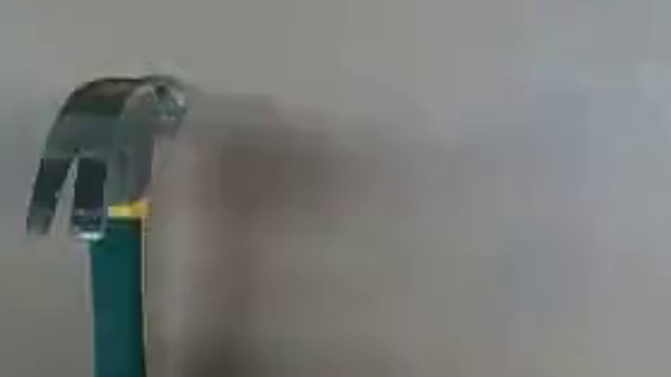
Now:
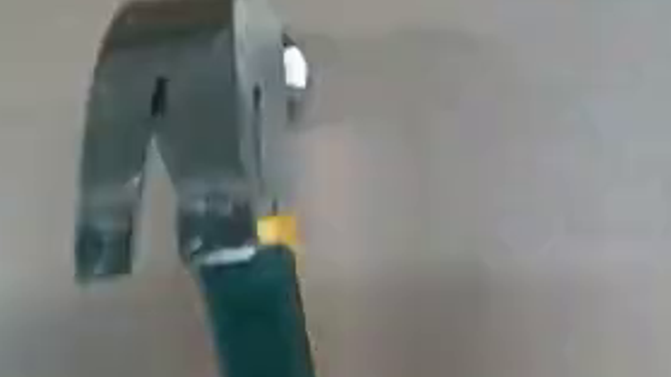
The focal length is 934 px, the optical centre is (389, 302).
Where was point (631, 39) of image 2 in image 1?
[363, 129]
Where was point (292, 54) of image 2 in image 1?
[176, 93]
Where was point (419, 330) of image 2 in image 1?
[217, 260]
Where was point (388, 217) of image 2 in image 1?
[212, 195]
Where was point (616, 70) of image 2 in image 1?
[352, 144]
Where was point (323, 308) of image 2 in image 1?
[167, 236]
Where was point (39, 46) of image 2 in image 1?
[35, 52]
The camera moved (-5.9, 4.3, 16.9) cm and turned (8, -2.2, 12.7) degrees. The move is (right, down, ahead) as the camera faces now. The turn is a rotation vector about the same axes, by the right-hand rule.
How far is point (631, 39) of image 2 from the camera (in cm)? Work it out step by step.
Match in image 1: (363, 129)
Lens distortion: small
With the camera's turn undone = (363, 129) rotated by (-8, 2.2, -12.7) degrees = (376, 266)
Shift in x = 376 - 631 = -255 px
Pixels from centre = 376 - 389 = -13 px
Depth = (focal length * move right - pixels from centre * move ahead) / shift = (934 * (-5.9) - (-13) * 16.9) / (-255) = (-5510.6 - (-219.7)) / (-255) = -5290.9 / (-255) = 20.7 cm
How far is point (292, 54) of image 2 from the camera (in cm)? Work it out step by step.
Match in image 1: (176, 93)
Lens distortion: small
With the camera's turn undone = (176, 93) rotated by (-8, 2.2, -12.7) degrees = (191, 273)
Shift in y = 273 - 54 = 219 px
Pixels from centre = 273 - 302 = -29 px
Depth = (focal length * move down - pixels from centre * move ahead) / shift = (934 * 4.3 - (-29) * 16.9) / 219 = (4016.2 - (-490.1)) / 219 = 4506.3 / 219 = 20.6 cm
